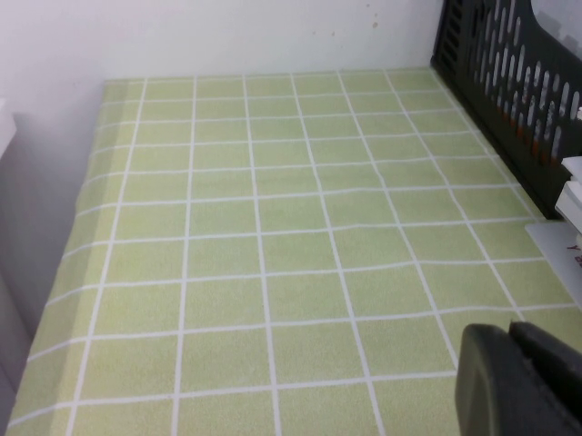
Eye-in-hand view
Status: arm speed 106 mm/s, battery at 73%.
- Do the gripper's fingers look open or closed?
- The gripper looks closed, or very nearly so.
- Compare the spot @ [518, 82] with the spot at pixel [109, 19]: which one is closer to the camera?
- The spot @ [518, 82] is nearer the lens.
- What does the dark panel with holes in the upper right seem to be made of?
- It seems to be made of metal or hard plastic.
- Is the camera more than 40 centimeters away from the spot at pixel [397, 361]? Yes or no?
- no
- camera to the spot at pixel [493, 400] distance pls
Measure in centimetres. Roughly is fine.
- 8 centimeters, roughly.
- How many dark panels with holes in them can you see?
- There is one.
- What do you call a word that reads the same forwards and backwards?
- A palindrome
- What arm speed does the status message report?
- 106 mm/s
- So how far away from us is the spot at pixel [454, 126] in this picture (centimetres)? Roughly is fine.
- I'd estimate 50 centimeters.
